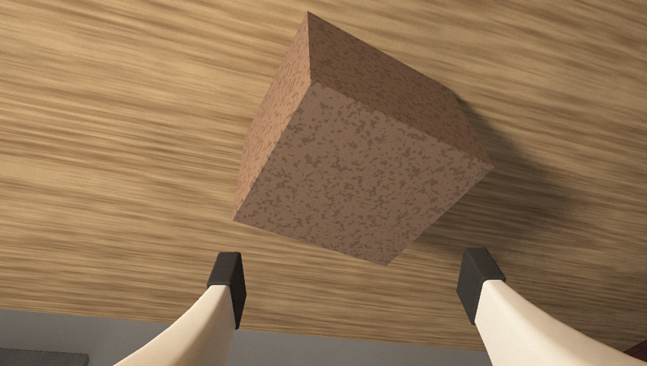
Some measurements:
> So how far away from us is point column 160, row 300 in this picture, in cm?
about 35.6 cm
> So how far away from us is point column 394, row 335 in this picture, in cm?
about 43.0 cm
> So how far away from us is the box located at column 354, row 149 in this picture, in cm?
about 15.4 cm
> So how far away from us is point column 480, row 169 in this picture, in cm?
about 16.5 cm
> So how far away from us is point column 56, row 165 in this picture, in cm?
about 24.2 cm
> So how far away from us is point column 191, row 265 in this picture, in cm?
about 32.2 cm
